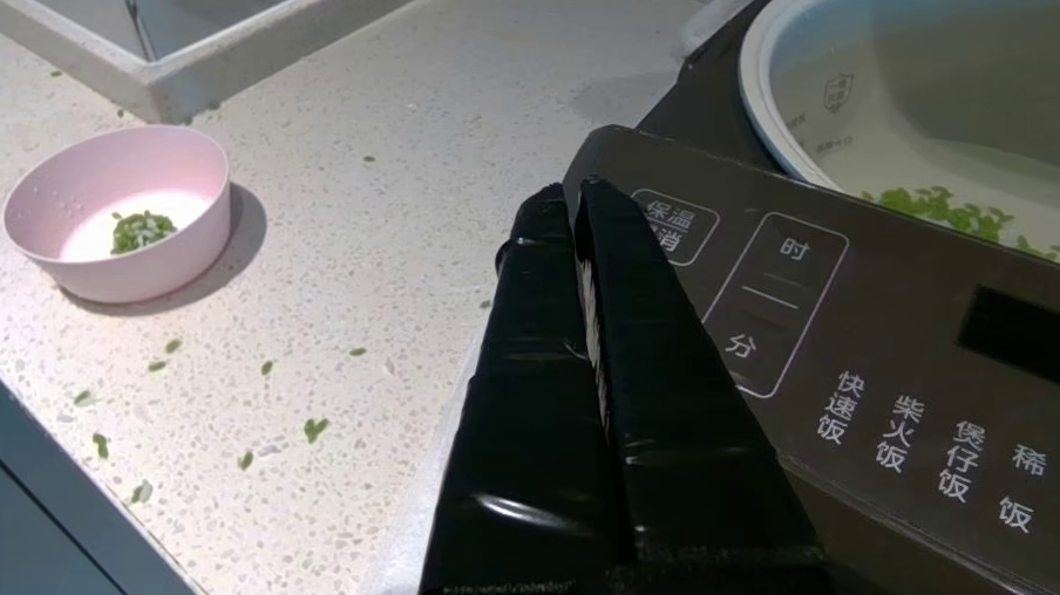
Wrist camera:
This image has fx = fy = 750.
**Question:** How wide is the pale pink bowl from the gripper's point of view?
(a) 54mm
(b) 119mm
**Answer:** (b)

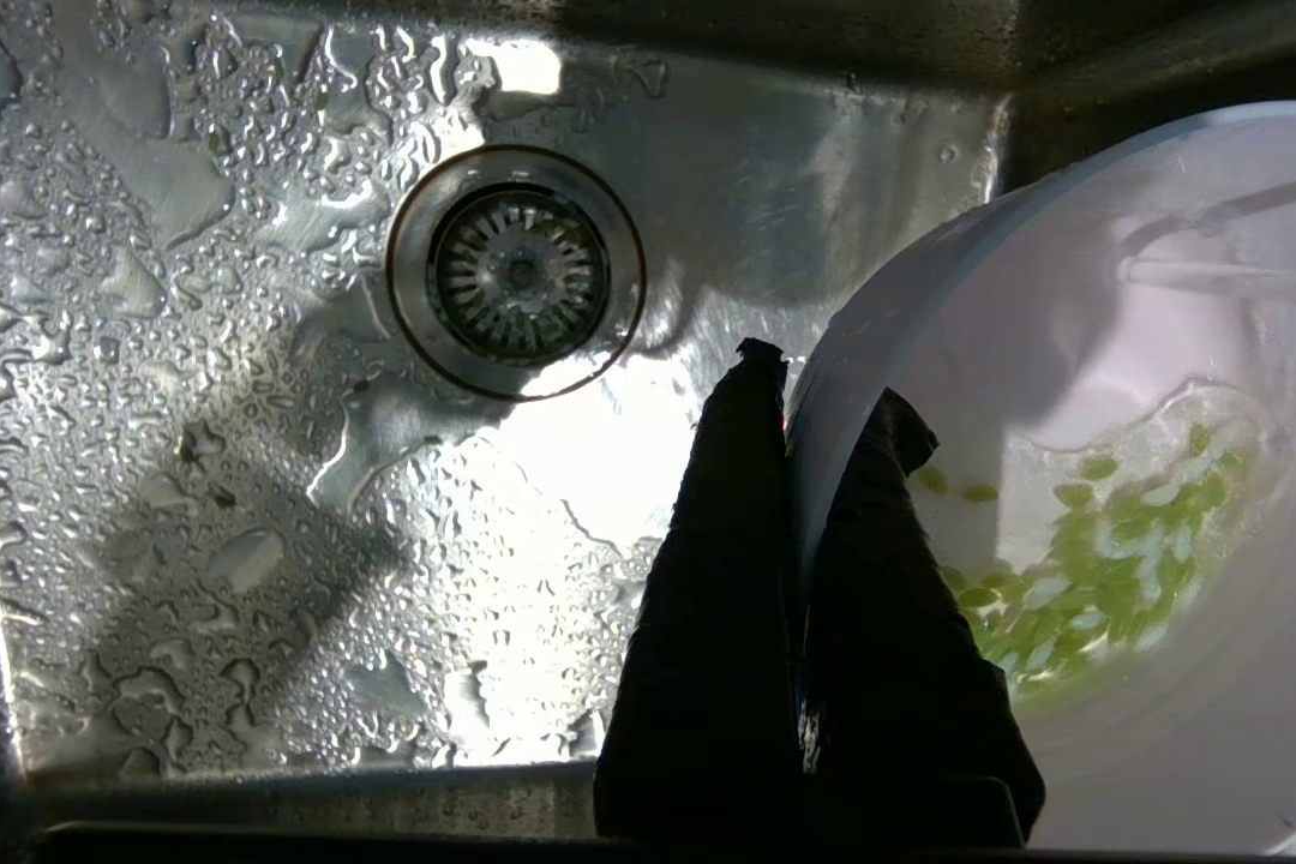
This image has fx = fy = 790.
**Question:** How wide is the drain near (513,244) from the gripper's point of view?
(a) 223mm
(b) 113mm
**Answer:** (b)

